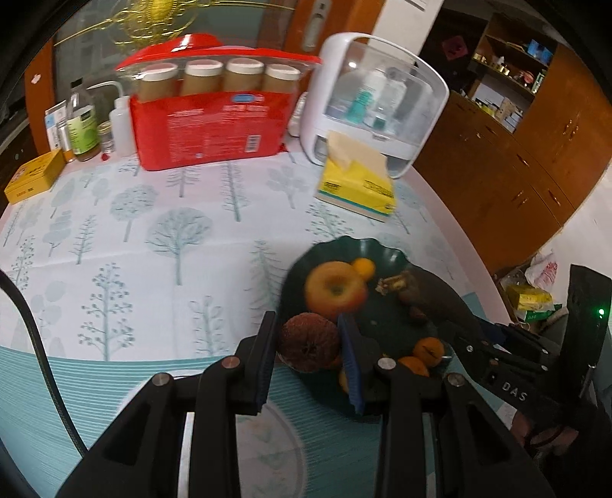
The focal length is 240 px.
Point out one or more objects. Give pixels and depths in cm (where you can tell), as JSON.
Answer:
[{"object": "banana", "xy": [396, 282], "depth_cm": 17.3}, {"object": "apple", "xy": [335, 288], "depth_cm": 23.3}, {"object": "yellow tin", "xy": [34, 176]}, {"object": "small brown round fruit", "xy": [310, 342], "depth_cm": 10.5}, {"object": "dark green plate", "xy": [386, 249], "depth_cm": 32.9}]

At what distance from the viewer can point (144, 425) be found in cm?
4.3

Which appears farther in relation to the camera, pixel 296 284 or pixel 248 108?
pixel 248 108

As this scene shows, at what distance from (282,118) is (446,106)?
1.959 metres

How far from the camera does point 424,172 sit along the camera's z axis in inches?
72.54

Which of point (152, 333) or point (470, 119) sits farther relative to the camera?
point (470, 119)

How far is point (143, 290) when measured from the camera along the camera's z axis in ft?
0.745

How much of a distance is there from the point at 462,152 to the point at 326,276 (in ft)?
6.302

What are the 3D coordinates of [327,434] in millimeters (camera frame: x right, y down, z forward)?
(24, 180, 193)

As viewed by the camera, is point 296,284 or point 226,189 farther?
point 226,189

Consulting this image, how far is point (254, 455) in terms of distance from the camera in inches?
6.45

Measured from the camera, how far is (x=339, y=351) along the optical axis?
110 millimetres

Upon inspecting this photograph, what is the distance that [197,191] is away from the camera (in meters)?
0.335

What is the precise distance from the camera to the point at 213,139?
339 millimetres

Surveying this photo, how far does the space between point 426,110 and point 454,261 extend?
315 millimetres

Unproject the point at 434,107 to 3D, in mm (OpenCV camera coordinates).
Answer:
(265, -311, 353)

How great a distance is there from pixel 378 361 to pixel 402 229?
380mm

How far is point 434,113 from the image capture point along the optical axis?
1.183 feet
